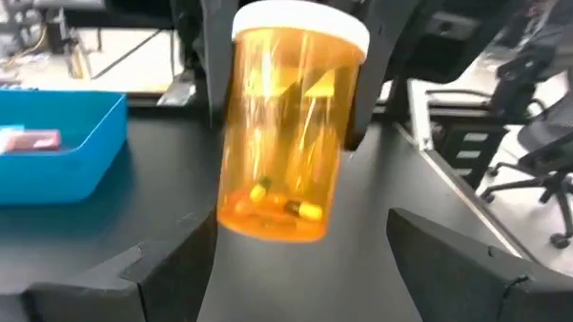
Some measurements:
Query: the blue bin near column 83, row 173 less than 74 cm from the end effector fingertips
Answer in JSON.
Result: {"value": true}
Query: Should the arm shift up or down, in the image from its camera, to be aimed at the cap near column 300, row 19? Answer in JSON.
Result: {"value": "up"}
Query: Camera-to-cap near column 300, row 19 range, in cm? Round it. Answer in JSON.
Result: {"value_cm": 8}
